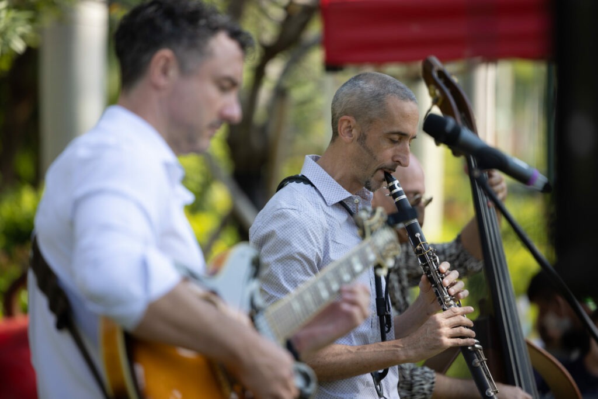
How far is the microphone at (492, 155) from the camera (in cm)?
443.0
